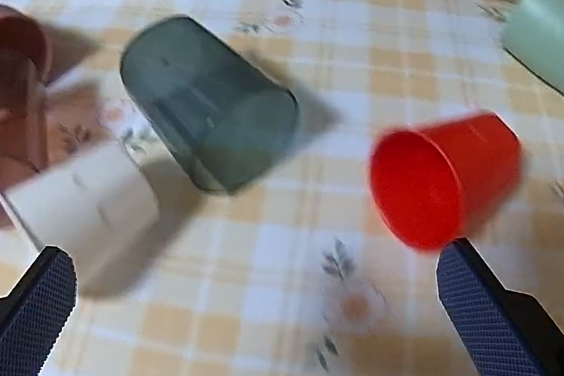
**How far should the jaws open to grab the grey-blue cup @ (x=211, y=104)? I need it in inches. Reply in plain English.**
A gripper closing on the grey-blue cup @ (x=211, y=104) needs an opening of about 2.5 in.

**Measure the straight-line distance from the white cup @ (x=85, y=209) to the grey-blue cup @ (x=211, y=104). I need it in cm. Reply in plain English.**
Measured in 3D, the distance from the white cup @ (x=85, y=209) to the grey-blue cup @ (x=211, y=104) is 8.0 cm.

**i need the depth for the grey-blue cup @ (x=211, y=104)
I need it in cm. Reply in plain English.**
The distance from the camera to the grey-blue cup @ (x=211, y=104) is 23.0 cm.

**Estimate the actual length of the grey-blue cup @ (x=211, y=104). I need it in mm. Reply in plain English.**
The estimated length of the grey-blue cup @ (x=211, y=104) is 112 mm.

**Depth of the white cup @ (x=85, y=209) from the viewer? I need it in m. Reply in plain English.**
The white cup @ (x=85, y=209) lies at roughly 0.209 m from the camera.

